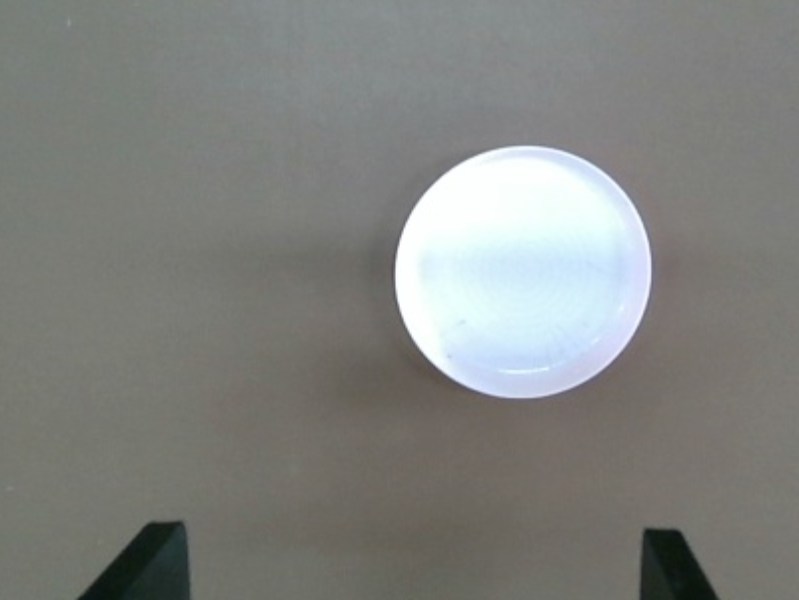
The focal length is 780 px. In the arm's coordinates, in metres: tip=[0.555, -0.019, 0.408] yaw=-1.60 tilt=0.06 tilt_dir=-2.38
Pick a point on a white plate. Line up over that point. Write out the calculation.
White plate: at (522, 275)
Where the gripper would land: (429, 260)
Error right in the image: about 0.068 m
Error up in the image: about -0.012 m
Image right, in the arm's axes = (cos(yaw), sin(yaw)) = (cos(-1.60), sin(-1.60)) = (-0.029, -1.000)
Image up, in the arm's axes = (-sin(yaw), cos(yaw)) = (1.000, -0.029)
Move = error right * image right + error up * image up = 0.068 * (-0.029, -1.000) + (-0.012) * (1.000, -0.029) = (-0.014, -0.068) m
New position = tip + move = (0.555, -0.019) + (-0.014, -0.068) = (0.541, -0.087) m
Distance to move = sqrt((-0.014)^2 + (-0.068)^2) = 0.069 m
Lined up before moving (within 0.02 m)? 0.069 >= 0.02, so no
